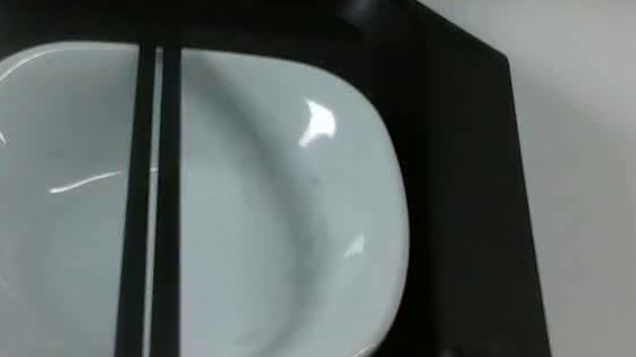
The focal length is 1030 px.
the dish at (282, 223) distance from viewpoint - 0.287 m
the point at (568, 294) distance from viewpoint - 0.308 m
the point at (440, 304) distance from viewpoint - 0.254 m
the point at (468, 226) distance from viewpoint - 0.275 m
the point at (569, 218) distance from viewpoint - 0.331 m
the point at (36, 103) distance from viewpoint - 0.287 m
